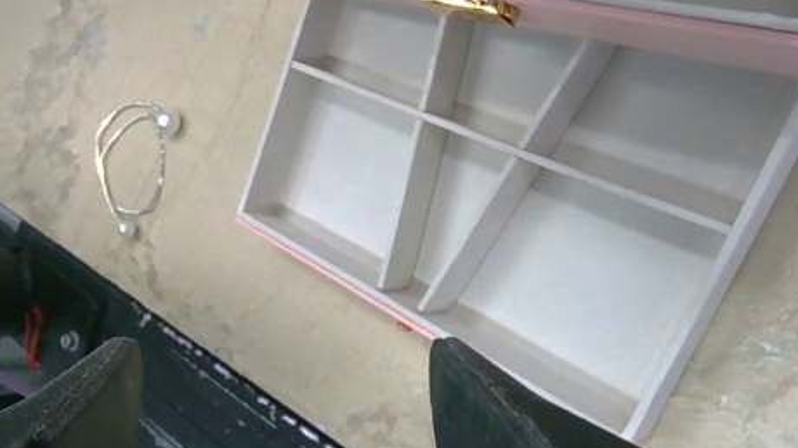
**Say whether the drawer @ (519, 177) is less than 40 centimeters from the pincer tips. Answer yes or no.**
Yes

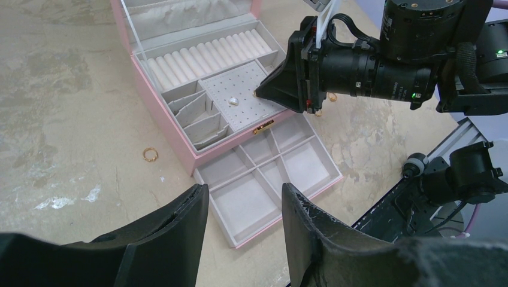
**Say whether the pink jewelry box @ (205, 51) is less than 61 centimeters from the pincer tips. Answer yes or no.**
Yes

